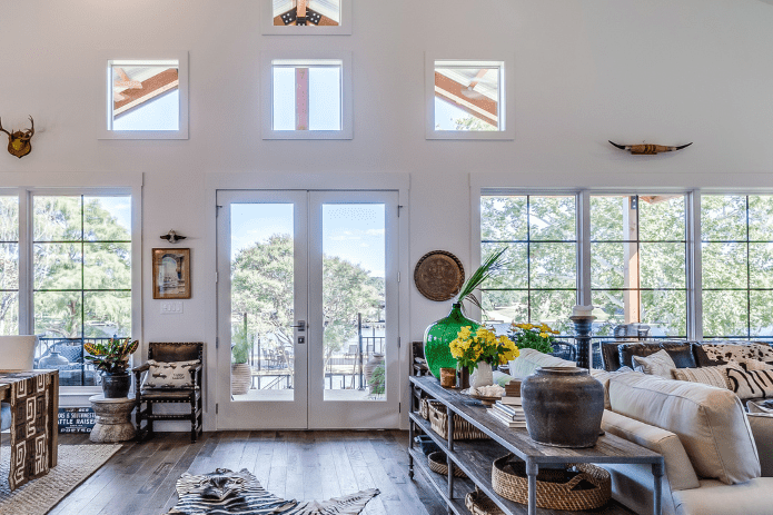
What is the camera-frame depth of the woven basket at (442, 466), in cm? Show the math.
Edge pixels: (427, 454), (467, 476)
Real span across the line of sight ~ 26.7 cm
Apparent span = sqrt((467 - 427)**2 + (476 - 454)**2) = 46 px
Focal length ~ 840 px
Depth = focal length * real span / apparent span = 840 * 26.7 / 46 = 487.6 cm
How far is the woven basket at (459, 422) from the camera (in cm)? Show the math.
Edge pixels: (427, 401), (487, 437)
Real span across the line of sight ~ 37.6 cm
Apparent span = sqrt((487 - 427)**2 + (437 - 401)**2) = 70 px
Depth = focal length * real span / apparent span = 840 * 37.6 / 70 = 451.2 cm
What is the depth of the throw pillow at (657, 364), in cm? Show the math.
Edge pixels: (632, 356), (676, 368)
Real span across the line of sight ~ 33.1 cm
Apparent span = sqrt((676 - 632)**2 + (368 - 356)**2) = 46 px
Depth = focal length * real span / apparent span = 840 * 33.1 / 46 = 604.4 cm
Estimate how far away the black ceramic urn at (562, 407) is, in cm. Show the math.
Edge pixels: (522, 407), (604, 407)
Real span across the line of sight ~ 29.7 cm
Apparent span = 604 - 522 = 82 px
Depth = focal length * real span / apparent span = 840 * 29.7 / 82 = 304.2 cm
